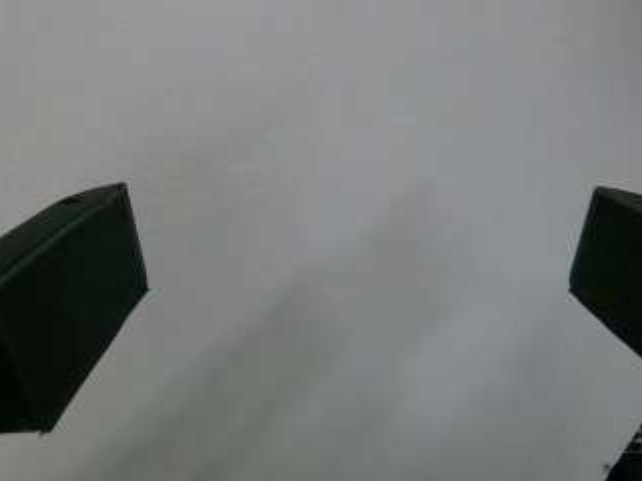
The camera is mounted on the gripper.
What's the spatial distance between the spot at (x=638, y=117) and the spot at (x=402, y=433)? (in millimeters) Roughly is fine. Use a full sentence.
The Euclidean distance from the spot at (x=638, y=117) to the spot at (x=402, y=433) measures 177 millimeters.
The spot at (x=638, y=117) is less than 100 millimeters from camera, true?
Nope.
Check which of the spot at (x=496, y=265) and the spot at (x=402, y=433) is farther from the camera. Use a full sentence.
Between the spot at (x=496, y=265) and the spot at (x=402, y=433), the more distant from the lens is the spot at (x=496, y=265).
Next: the spot at (x=177, y=315) or the spot at (x=81, y=105), which is closer to the camera? Use a full sentence.
Out of the spot at (x=177, y=315) and the spot at (x=81, y=105), closest to the camera is the spot at (x=177, y=315).
I'd like to know the distance between the spot at (x=9, y=209) and the spot at (x=177, y=315). (in millimeters) Roughly is fine. Use a full sentence.
The vector from the spot at (x=9, y=209) to the spot at (x=177, y=315) has a length of 73 millimeters.
From the camera, how far is the spot at (x=9, y=209)? (in millimeters) Roughly is fine. Use a full sentence.
By my estimate, the spot at (x=9, y=209) is 156 millimeters from the camera.
Estimate depth: the spot at (x=177, y=123). (in millimeters) Roughly is fine. Use a full sentence.
The spot at (x=177, y=123) sits 175 millimeters from the camera.
